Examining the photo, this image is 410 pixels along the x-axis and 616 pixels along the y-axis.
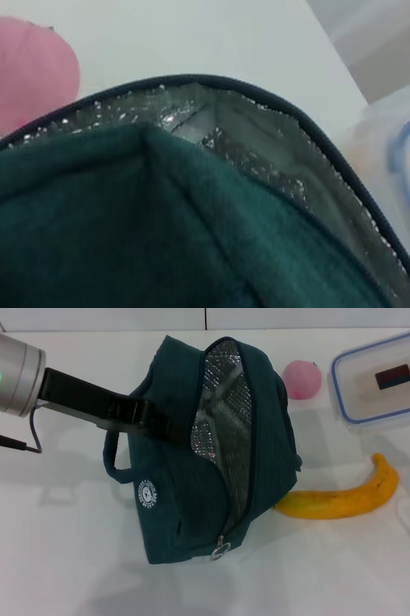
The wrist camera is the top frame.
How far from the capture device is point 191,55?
0.63 m

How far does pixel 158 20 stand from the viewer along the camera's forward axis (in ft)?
2.02

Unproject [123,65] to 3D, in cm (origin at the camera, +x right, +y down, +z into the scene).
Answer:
(-5.5, -6.0, 55.0)

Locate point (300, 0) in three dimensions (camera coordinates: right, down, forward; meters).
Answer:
(0.094, -0.152, 0.840)

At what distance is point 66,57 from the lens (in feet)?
1.45

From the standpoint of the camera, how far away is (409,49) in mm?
1575

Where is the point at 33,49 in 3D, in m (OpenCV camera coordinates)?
(-0.090, -0.055, 0.425)

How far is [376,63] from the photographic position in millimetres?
1609

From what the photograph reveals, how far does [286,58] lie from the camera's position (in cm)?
74.5

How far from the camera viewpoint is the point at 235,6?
0.72 metres

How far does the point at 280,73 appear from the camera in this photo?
721 millimetres

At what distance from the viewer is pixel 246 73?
26.58 inches
